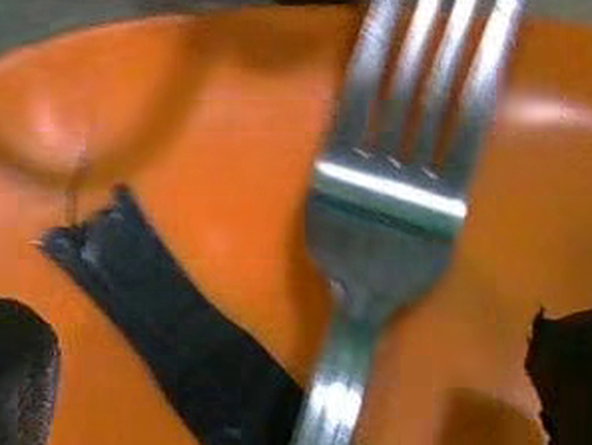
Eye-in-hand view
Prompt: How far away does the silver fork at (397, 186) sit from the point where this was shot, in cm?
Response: approx. 12.1 centimetres

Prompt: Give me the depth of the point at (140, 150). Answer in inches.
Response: approx. 5.2 inches

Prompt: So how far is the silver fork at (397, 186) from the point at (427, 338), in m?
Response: approx. 0.023 metres

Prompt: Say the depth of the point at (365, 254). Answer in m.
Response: approx. 0.117 metres

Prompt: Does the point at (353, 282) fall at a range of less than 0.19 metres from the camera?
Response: yes

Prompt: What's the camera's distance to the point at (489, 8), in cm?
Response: approx. 13.9 centimetres

